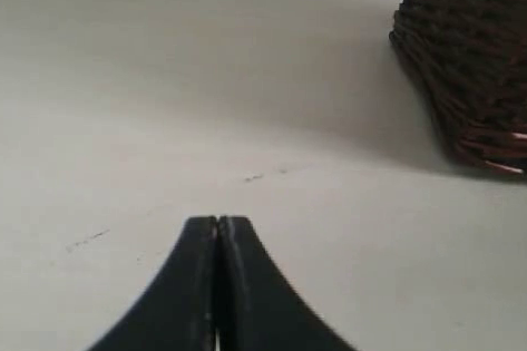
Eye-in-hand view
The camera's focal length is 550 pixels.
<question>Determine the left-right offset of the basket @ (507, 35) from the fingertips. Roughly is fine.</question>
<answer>0.19 m right, roughly.</answer>
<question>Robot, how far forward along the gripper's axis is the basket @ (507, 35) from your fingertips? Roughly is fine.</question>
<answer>Close to 0.26 m.</answer>
